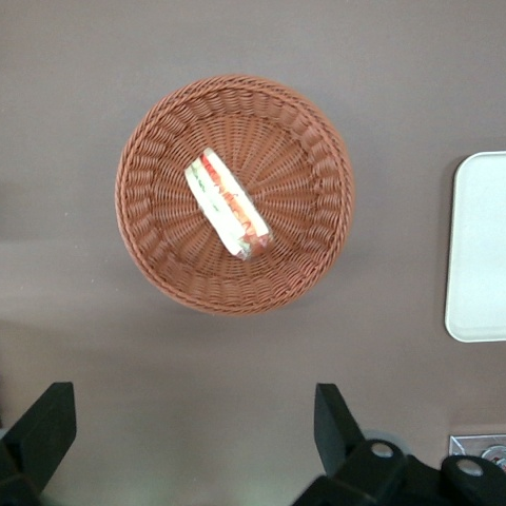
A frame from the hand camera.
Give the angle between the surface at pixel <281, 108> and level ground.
64°.
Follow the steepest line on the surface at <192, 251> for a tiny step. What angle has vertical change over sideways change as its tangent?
3°.
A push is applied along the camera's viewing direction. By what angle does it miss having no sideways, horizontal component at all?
12°.
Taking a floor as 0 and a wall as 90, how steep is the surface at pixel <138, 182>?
61°.
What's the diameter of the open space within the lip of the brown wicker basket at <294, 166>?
275 millimetres.
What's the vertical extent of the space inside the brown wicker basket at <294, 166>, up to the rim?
47 millimetres.
